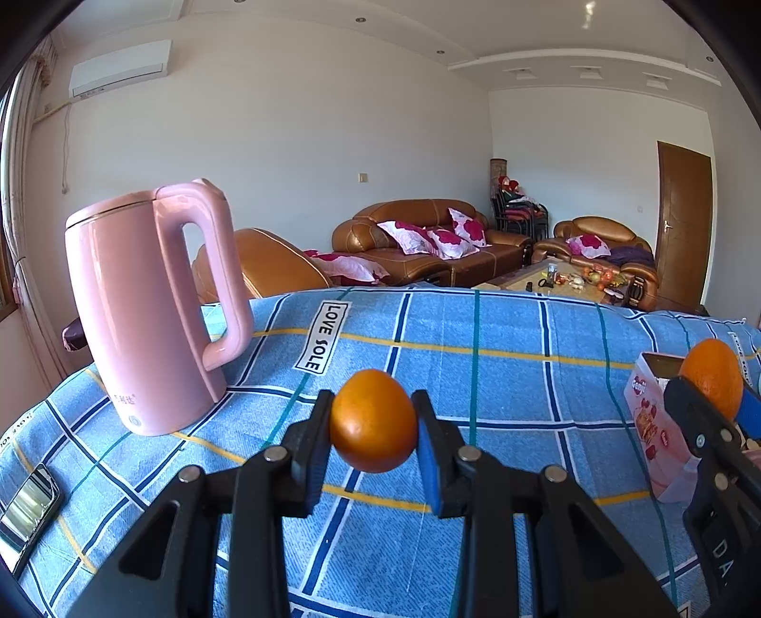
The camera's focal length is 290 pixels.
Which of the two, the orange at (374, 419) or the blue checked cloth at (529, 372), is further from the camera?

the blue checked cloth

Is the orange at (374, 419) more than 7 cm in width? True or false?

false

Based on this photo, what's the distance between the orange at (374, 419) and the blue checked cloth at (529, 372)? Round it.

21 cm

